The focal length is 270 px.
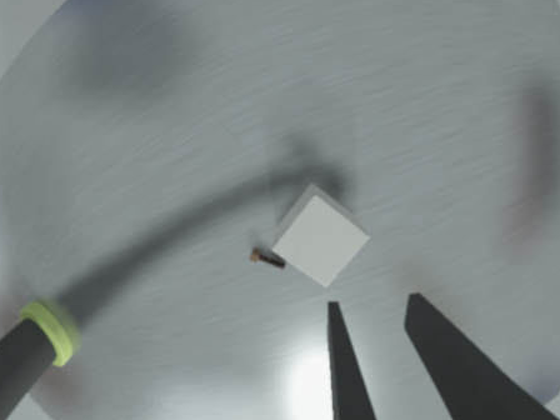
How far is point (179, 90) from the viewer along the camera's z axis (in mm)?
171

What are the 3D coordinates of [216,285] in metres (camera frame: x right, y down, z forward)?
(-0.050, 0.058, 0.203)

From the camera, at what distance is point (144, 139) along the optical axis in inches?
7.10

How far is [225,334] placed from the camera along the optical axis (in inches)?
8.44

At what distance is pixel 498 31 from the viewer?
0.14 metres

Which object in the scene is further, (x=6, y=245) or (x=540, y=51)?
(x=6, y=245)

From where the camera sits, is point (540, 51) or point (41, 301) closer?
point (540, 51)

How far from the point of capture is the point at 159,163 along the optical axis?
7.23 inches

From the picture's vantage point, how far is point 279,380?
0.736 ft

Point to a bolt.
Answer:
[265, 259]

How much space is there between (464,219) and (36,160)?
0.39 meters

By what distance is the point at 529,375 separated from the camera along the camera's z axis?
216 millimetres

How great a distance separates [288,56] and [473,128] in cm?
14.3

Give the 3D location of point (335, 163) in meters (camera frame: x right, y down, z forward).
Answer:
(0.036, -0.031, 0.175)

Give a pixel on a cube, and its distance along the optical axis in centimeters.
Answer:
(319, 235), 14.6 centimeters

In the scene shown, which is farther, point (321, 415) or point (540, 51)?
point (321, 415)

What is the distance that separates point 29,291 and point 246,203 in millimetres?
320

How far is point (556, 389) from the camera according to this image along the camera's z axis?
0.23 m

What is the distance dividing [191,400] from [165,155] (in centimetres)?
26.0
